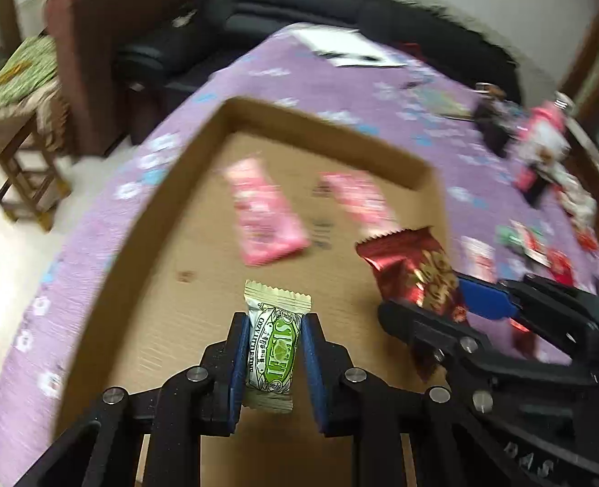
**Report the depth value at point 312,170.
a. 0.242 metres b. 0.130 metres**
a. 0.242 metres

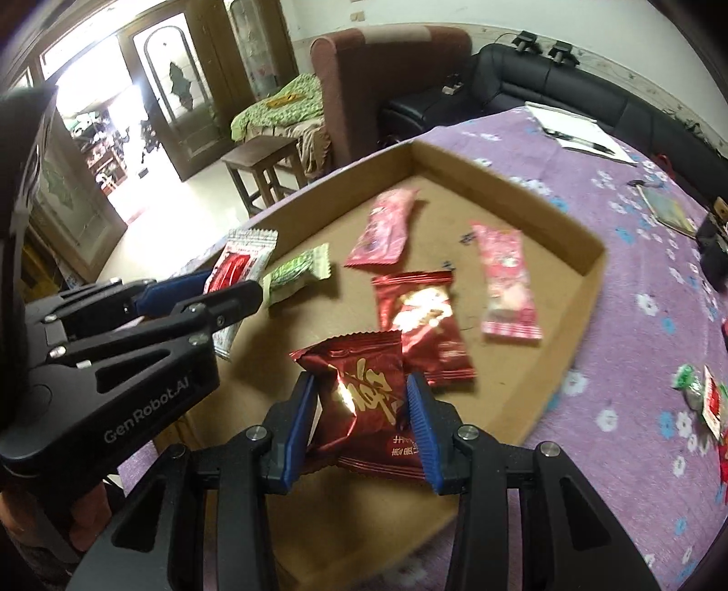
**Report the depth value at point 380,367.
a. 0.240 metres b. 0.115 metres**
b. 0.115 metres

